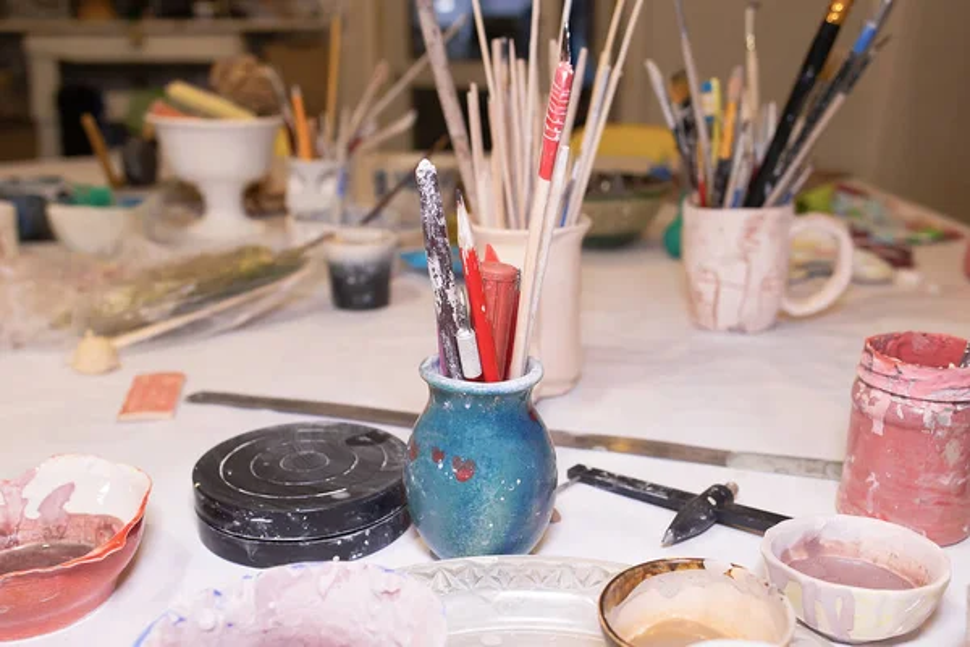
1. how about the blue glazed pot, is it farther than 50 cm from the camera
Yes
2. Which is closest to the camera between the paintbrush @ x=539, y=211 and the white ceramic cup @ x=552, y=301?
The paintbrush
3. Which has the lower depth value, the spot at pixel x=723, y=287 or the wooden stick @ x=537, y=262?
The wooden stick @ x=537, y=262
4. closer one? the black round lid @ x=301, y=481 / the spot at pixel x=720, y=128
The black round lid @ x=301, y=481
